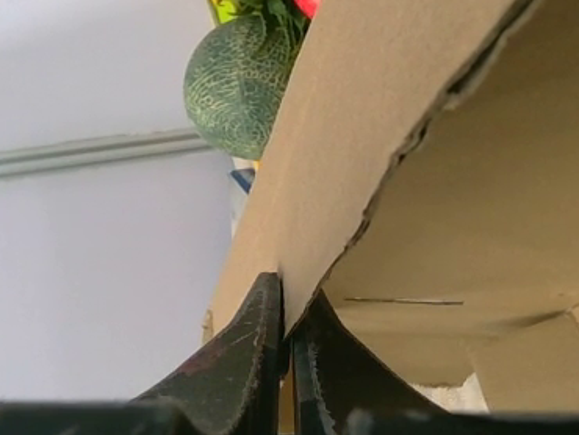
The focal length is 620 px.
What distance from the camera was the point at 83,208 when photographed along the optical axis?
875 mm

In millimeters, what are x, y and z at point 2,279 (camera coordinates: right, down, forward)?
(-376, 81, 812)

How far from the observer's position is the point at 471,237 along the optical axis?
0.721ft

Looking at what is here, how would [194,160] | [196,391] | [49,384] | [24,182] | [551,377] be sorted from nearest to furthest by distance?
[196,391]
[551,377]
[49,384]
[24,182]
[194,160]

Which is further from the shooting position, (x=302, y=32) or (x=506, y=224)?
(x=302, y=32)

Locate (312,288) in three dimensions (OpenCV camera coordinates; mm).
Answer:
(4, 13, 115)

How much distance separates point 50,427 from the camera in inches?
1.32

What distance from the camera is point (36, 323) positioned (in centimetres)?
79.9

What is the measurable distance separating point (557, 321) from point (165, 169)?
71.5 cm

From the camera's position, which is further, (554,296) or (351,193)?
(554,296)

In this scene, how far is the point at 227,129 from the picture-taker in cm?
49.1

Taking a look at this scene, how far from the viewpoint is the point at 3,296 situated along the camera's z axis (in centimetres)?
80.3

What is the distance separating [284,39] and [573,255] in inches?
12.12

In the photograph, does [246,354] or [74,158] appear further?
[74,158]

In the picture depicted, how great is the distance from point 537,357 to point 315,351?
0.803ft

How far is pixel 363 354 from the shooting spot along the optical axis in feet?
0.310

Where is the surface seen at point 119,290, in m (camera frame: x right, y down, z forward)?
(-0.230, 0.098, 0.840)

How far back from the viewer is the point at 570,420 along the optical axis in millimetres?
33

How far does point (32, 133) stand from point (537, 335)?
2.409 feet

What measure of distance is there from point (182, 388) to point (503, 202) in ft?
0.488

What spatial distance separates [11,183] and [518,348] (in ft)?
2.501

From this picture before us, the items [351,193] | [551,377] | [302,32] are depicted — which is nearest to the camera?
[351,193]

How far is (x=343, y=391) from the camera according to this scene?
3.14 inches
